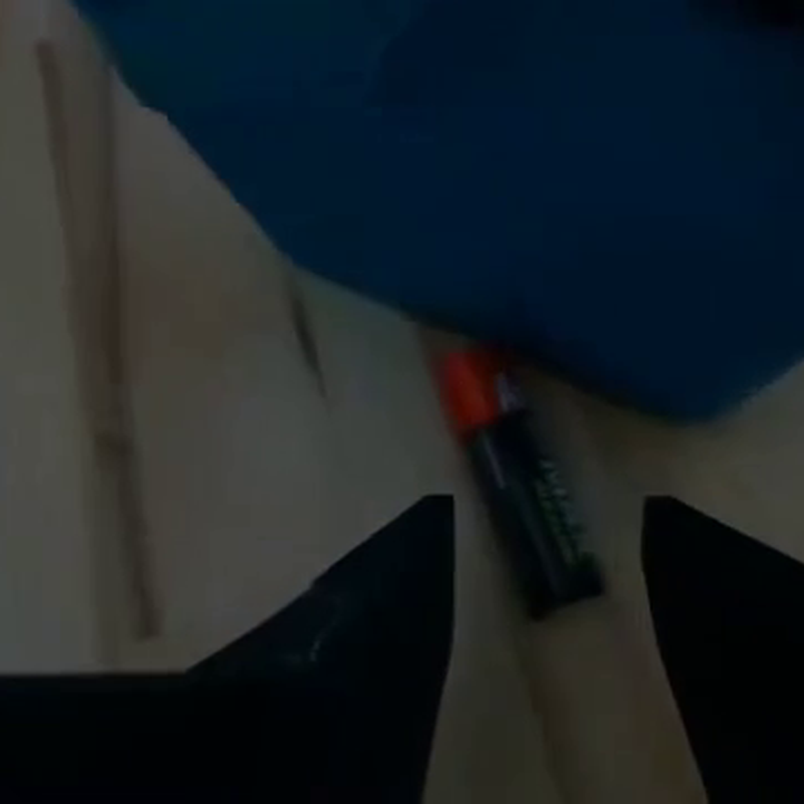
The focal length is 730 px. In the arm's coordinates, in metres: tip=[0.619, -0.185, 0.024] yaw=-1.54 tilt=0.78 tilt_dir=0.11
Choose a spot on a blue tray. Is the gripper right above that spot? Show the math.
Blue tray: pixel (653, 182)
Spot straight below the gripper: (548, 539)
Gap right in the image ≈ 0.012 m
Gap up in the image ≈ 0.030 m
Image right, in the arm's axes = (cos(yaw), sin(yaw)) = (cos(-1.54), sin(-1.54)) = (0.031, -1.000)
Image up, in the arm's axes = (-sin(yaw), cos(yaw)) = (1.000, 0.031)
Move = gap right × image right + gap up × image up = 0.012 × (0.031, -1.000) + 0.030 × (1.000, 0.031) = (0.030, -0.011) m
Target = tip + move = (0.619, -0.185) + (0.030, -0.011) = (0.649, -0.196) m
Distance to move = √(0.030² + (-0.011)²) = 0.032 m
Lined up (within 0.02 m)? 0.032 ≥ 0.02, so no
